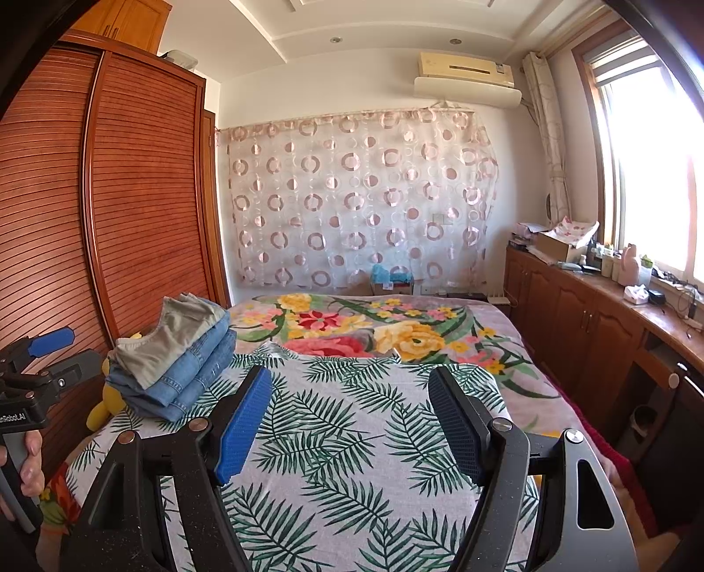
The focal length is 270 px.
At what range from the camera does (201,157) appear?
113.6 cm

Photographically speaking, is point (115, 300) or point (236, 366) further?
point (115, 300)

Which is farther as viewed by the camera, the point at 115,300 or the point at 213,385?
the point at 115,300

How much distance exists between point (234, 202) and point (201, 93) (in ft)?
3.710

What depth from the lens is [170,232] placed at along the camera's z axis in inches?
39.46

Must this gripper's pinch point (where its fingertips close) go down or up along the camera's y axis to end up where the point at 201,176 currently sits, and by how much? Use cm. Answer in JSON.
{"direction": "up", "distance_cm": 68.8}

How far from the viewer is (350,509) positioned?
23.5cm

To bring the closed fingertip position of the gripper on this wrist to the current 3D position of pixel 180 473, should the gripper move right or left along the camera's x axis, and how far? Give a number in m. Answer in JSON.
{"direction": "left", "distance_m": 0.046}

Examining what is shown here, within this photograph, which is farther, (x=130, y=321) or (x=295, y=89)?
(x=295, y=89)

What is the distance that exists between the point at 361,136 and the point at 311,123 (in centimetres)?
41.7

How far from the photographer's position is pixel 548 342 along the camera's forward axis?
1.337 m

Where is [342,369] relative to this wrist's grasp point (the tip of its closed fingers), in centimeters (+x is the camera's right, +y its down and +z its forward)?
(-1.5, 9.0, 36.9)

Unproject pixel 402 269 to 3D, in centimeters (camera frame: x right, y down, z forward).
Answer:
(41.1, -25.3, 211.3)

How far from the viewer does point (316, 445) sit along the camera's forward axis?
0.329 m

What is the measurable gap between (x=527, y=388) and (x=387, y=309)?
0.802 meters

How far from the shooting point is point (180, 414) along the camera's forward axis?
1.150ft

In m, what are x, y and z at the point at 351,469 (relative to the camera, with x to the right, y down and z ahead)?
(0.002, 0.204, 0.289)

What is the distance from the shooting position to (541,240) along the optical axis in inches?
58.54

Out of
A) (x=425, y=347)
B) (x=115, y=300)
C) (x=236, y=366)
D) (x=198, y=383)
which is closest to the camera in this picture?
(x=198, y=383)

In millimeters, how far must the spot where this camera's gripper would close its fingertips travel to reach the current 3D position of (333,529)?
214

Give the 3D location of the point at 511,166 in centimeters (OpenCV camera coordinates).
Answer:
(127.9, -107.6, 170.2)

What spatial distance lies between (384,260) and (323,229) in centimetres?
53.4

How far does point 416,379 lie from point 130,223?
3.570 ft

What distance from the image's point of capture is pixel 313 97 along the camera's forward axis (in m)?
1.724

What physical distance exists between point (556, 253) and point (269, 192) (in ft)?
7.013

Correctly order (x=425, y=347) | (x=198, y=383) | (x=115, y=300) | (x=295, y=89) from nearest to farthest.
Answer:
(x=198, y=383), (x=115, y=300), (x=425, y=347), (x=295, y=89)

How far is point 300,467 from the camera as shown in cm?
29.6
